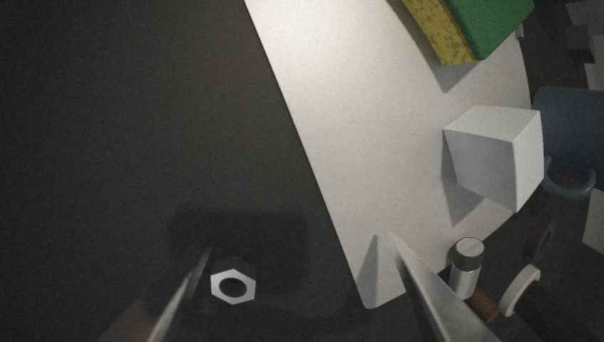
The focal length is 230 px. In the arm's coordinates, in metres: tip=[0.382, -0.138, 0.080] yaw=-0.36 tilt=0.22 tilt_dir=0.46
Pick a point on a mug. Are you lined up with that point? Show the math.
Mug: pixel (555, 140)
Spot straight below the gripper: (298, 228)
Error right in the image: about 0.215 m
Error up in the image: about 0.065 m
Image right, in the arm's axes = (cos(yaw), sin(yaw)) = (cos(-0.36), sin(-0.36)) = (0.936, -0.352)
Image up, in the arm's axes = (-sin(yaw), cos(yaw)) = (0.352, 0.936)
Move = error right * image right + error up * image up = 0.215 * (0.936, -0.352) + 0.065 * (0.352, 0.936) = (0.224, -0.015) m
Goal = tip + move = (0.382, -0.138) + (0.224, -0.015) = (0.606, -0.153) m
Length of the move = sqrt(0.224^2 + (-0.015)^2) = 0.225 m
Lined up (within 0.02 m)? 0.225 >= 0.02, so no
